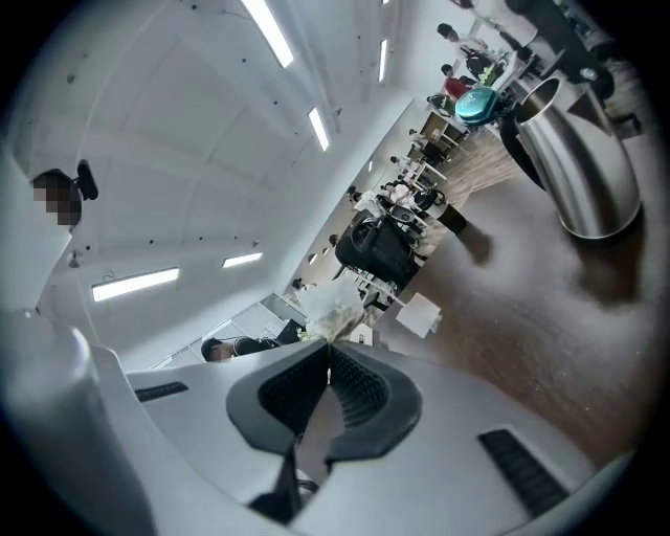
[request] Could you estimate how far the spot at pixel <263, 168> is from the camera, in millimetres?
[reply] 3085 millimetres.
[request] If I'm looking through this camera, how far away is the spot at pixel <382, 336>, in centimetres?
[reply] 57 centimetres.
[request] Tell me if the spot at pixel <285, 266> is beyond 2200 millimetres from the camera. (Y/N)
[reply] Y.
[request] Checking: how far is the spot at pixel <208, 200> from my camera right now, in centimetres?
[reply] 245 centimetres.
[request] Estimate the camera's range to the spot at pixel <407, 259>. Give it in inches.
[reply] 42 inches.
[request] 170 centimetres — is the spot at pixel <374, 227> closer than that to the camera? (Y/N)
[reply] Y.
